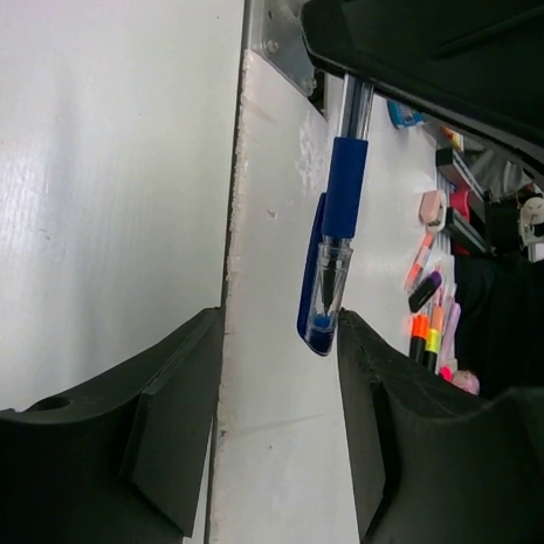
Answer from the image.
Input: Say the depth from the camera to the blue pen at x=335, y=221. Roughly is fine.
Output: It's about 0.13 m away.
